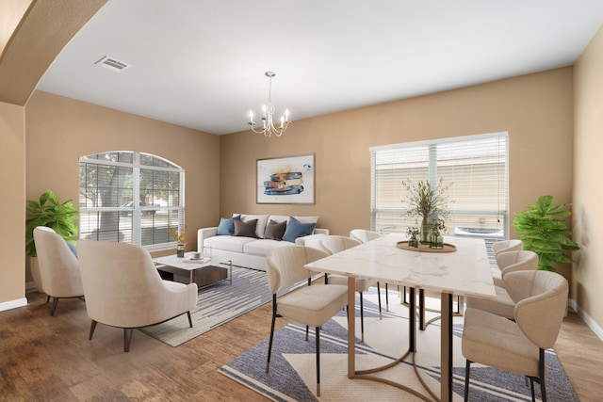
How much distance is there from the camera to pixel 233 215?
661 cm

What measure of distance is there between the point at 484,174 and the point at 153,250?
5989 millimetres

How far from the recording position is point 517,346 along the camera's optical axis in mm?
1436

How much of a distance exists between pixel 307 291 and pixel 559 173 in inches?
139

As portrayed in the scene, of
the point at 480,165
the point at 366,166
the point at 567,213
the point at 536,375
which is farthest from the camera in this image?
the point at 366,166

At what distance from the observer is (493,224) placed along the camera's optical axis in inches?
156

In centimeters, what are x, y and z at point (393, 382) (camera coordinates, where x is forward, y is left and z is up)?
(192, -63, -125)

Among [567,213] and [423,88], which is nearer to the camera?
[567,213]

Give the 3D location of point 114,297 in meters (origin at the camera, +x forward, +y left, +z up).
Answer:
(2.29, 1.53, -0.79)

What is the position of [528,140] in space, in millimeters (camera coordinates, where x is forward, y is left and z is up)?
(3639, -2956, 787)

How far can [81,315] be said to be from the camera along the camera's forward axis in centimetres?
305

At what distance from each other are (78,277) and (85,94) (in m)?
2.88

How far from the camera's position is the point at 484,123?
155 inches

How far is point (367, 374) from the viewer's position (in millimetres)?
2041

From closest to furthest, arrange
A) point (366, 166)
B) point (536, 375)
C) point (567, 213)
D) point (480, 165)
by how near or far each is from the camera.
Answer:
point (536, 375)
point (567, 213)
point (480, 165)
point (366, 166)

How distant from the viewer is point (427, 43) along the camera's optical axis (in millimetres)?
2904

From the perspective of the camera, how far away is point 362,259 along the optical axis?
6.45 feet

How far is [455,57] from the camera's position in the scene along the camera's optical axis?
322 cm

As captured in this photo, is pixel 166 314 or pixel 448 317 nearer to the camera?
pixel 448 317

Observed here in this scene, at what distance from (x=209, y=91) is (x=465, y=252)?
3894 millimetres

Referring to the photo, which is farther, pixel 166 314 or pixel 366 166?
pixel 366 166

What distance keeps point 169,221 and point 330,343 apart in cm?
470

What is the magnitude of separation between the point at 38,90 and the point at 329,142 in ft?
15.0
